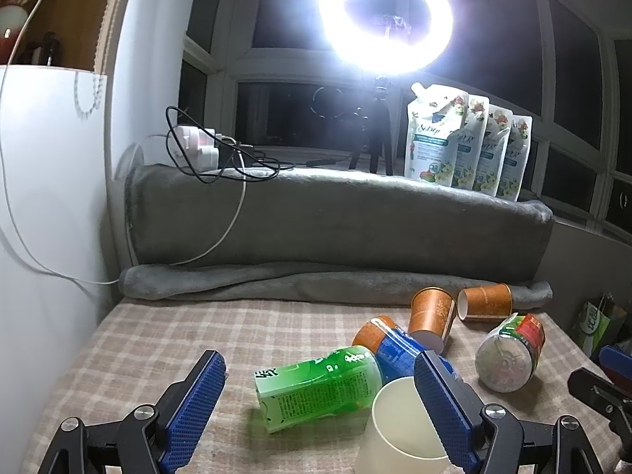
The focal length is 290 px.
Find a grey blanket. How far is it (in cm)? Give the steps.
Position in the image: (292, 281)
Endpoints: (304, 300), (305, 263)
Size in pixels = √((305 − 304)² + (300 − 263)²) = 37 px
True size ≈ 6.2 cm
Depth = focal length × true size / size in pixels = 290 × 6.2 / 37 = 48.6 cm
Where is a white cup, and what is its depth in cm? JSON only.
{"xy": [401, 456], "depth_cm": 14.7}
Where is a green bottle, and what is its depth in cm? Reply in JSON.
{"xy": [342, 382], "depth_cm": 24.9}
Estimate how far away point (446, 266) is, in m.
0.495
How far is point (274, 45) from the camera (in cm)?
86.8
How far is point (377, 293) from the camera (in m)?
0.462
